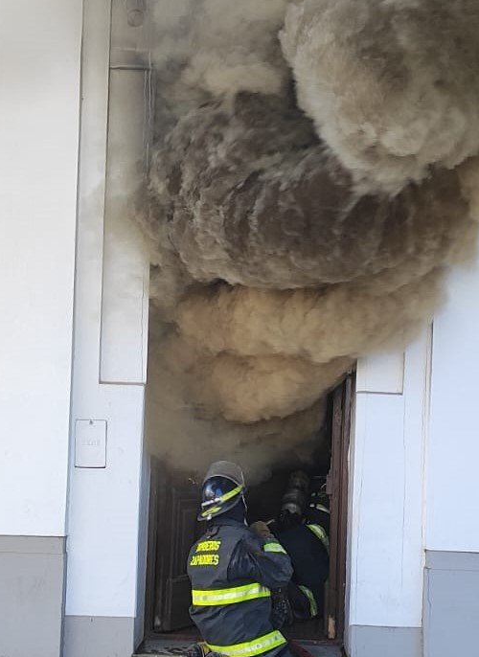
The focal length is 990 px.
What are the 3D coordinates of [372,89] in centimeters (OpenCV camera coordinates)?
(71, -127, 521)

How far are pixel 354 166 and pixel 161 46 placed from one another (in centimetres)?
156

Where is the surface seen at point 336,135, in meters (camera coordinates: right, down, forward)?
(0.54, -1.07, 5.43)

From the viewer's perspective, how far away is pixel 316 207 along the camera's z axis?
550 centimetres

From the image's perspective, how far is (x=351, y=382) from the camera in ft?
20.9

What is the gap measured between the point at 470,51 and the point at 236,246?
171cm

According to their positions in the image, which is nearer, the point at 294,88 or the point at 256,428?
the point at 294,88

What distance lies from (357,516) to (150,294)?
1874mm

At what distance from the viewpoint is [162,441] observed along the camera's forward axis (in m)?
6.69

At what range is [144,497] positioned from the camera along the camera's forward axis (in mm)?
6417

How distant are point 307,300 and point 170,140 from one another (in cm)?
128

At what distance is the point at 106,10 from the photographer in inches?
242

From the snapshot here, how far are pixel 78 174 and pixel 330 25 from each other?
1.84 meters

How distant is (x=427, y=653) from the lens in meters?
6.06

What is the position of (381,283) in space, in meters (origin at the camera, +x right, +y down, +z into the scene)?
(0.84, -0.26, 5.85)

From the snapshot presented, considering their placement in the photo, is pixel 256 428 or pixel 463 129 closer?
pixel 463 129

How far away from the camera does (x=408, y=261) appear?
228 inches

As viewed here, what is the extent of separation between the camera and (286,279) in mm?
5795

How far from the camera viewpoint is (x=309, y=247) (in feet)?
18.3

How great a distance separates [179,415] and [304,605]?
60.4 inches
